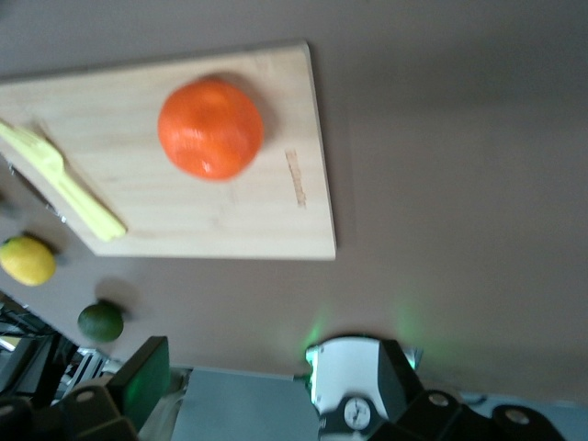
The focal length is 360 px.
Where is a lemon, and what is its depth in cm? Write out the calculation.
Pixel: (28, 259)
Edges: (8, 241), (48, 280)
Apparent size = √((48 - 8)² + (280 - 241)²) = 56 px
Real size ≈ 7.4 cm
Distance from the camera = focal length × real size / apparent size = 360 × 7.4 / 56 = 47.6 cm
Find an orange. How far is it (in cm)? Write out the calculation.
Pixel: (212, 126)
Edges: (173, 92), (247, 167)
Apparent size = √((247 - 173)² + (167 - 92)²) = 105 px
Real size ≈ 7.3 cm
Distance from the camera = focal length × real size / apparent size = 360 × 7.3 / 105 = 25.0 cm
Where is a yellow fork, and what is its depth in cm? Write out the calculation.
Pixel: (65, 184)
Edges: (14, 127), (119, 237)
Apparent size = √((119 - 14)² + (237 - 127)²) = 152 px
Real size ≈ 15.4 cm
Distance from the camera = focal length × real size / apparent size = 360 × 15.4 / 152 = 36.5 cm
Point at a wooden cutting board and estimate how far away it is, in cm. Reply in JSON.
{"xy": [239, 216], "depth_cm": 38.7}
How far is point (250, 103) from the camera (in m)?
0.263
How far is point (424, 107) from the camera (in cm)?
28.1
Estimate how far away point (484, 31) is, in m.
0.237
